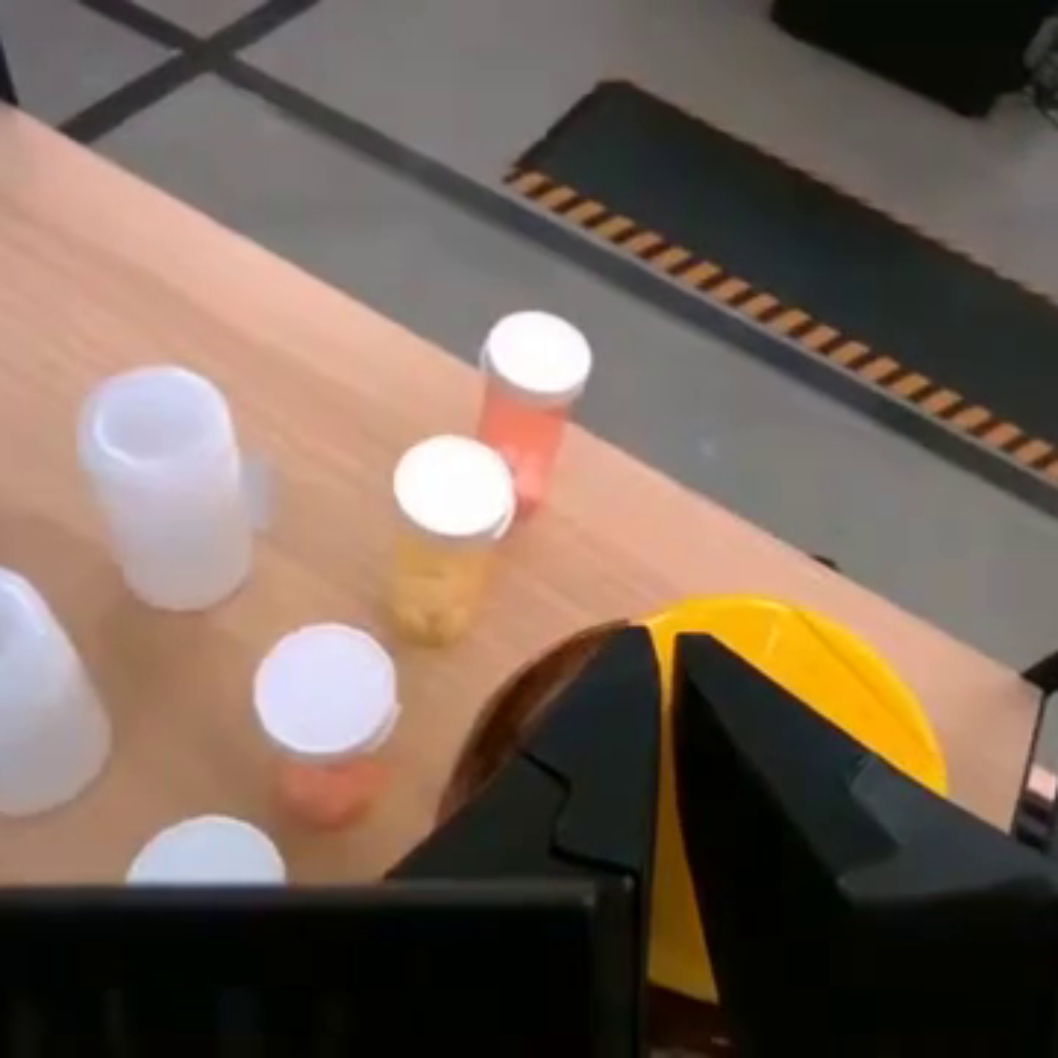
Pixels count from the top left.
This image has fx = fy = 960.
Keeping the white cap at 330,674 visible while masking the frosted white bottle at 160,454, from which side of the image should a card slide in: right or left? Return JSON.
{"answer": "left"}
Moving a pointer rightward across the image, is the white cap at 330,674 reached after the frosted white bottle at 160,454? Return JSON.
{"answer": "yes"}
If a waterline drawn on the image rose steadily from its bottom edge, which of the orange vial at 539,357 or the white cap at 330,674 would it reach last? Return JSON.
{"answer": "the orange vial"}
